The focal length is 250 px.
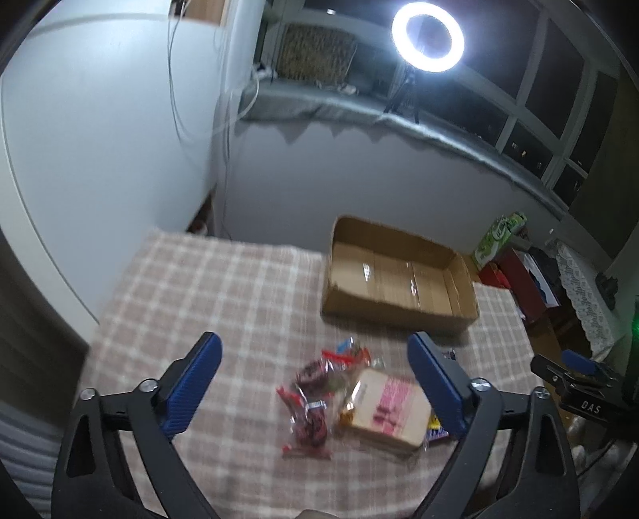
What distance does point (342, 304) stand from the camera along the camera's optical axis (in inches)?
12.89

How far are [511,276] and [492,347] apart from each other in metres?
0.630

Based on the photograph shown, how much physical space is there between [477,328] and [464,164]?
23.27 inches

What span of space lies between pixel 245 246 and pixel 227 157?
0.462 metres

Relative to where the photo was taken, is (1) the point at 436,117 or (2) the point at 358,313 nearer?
(2) the point at 358,313

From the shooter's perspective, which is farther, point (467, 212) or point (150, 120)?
point (467, 212)

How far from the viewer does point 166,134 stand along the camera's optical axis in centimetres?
36.0

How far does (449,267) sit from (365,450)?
379mm

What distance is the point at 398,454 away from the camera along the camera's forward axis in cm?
22.7

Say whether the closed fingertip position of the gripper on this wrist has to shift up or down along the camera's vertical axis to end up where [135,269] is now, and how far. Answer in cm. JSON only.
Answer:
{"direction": "up", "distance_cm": 2.8}

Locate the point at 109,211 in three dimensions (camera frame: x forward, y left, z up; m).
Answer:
(0.257, 0.296, 0.078)

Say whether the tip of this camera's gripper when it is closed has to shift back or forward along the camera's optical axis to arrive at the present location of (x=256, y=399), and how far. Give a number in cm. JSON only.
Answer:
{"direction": "forward", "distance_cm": 12.1}

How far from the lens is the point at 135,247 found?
0.350m

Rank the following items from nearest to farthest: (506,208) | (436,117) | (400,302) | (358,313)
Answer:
1. (358,313)
2. (400,302)
3. (506,208)
4. (436,117)

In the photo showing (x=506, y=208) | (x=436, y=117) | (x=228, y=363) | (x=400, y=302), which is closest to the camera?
(x=228, y=363)

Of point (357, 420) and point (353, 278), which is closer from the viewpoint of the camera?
point (357, 420)

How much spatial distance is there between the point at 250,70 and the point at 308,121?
1.331 ft

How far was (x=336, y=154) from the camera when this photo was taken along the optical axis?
2.308 ft

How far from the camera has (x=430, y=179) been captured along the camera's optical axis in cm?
74.2

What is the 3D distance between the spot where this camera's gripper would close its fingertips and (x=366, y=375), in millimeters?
175

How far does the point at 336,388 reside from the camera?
276 mm

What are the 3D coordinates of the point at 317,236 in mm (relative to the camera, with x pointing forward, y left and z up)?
(942, -9, 113)

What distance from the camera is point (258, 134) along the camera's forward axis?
25.84 inches

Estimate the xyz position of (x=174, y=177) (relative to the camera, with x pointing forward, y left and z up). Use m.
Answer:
(0.454, 0.309, 0.194)

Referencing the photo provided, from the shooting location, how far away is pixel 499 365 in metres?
0.340

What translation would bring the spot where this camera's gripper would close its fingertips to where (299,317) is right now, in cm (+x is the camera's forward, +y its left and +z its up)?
(21.2, 2.2, -3.9)

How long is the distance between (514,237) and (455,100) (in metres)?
0.968
